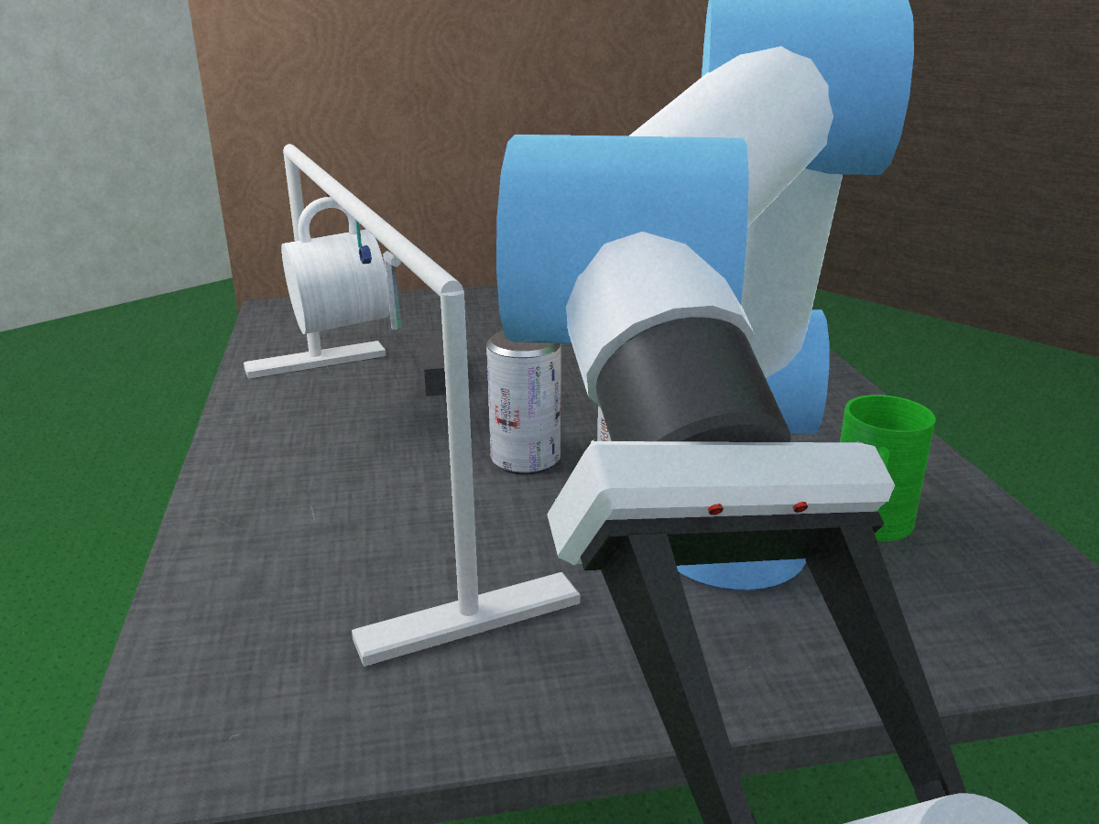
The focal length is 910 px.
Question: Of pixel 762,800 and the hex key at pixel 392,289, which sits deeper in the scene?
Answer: pixel 762,800

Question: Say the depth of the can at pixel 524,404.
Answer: approx. 0.803 m

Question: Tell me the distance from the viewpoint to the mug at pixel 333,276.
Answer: approx. 0.821 m

